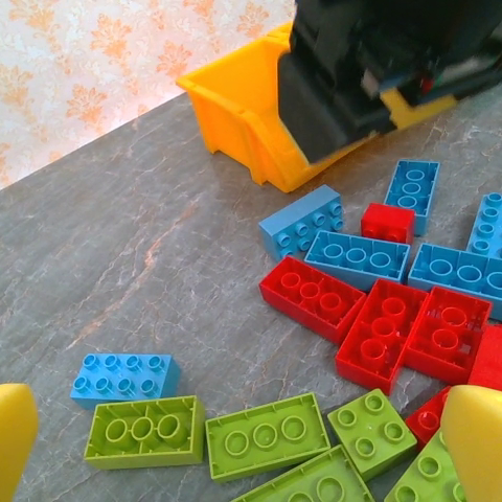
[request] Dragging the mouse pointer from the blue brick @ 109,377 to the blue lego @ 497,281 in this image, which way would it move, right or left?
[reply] right
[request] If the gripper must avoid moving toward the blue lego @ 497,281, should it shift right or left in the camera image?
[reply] left
